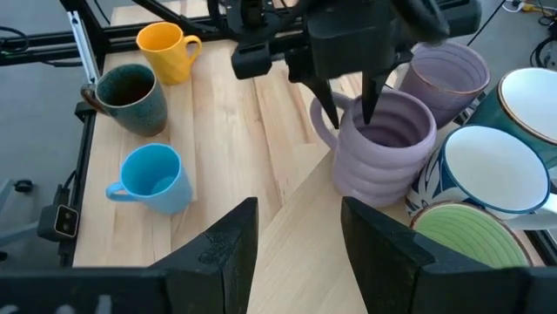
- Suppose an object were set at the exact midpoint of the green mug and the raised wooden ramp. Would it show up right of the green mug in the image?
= no
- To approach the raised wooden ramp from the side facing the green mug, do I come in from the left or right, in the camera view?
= right
